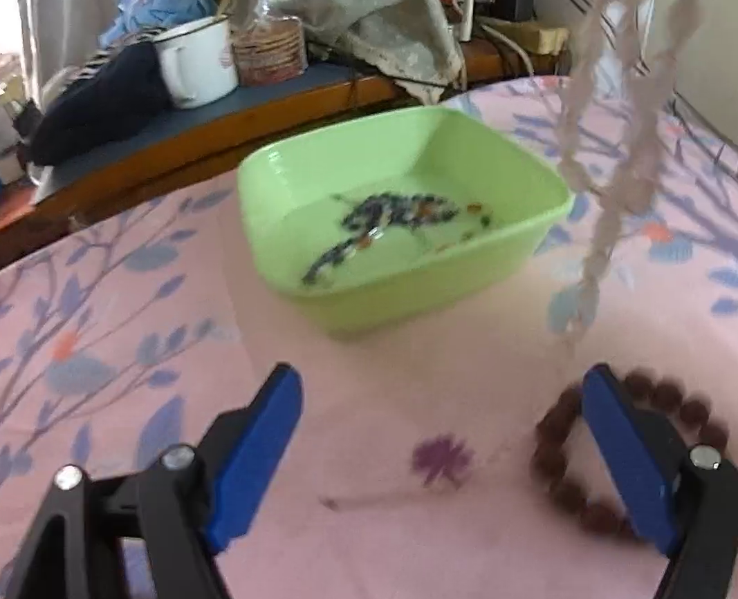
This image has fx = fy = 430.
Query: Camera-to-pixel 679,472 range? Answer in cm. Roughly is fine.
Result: 6
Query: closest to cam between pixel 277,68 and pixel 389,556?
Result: pixel 389,556
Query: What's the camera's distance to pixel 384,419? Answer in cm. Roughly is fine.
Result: 19
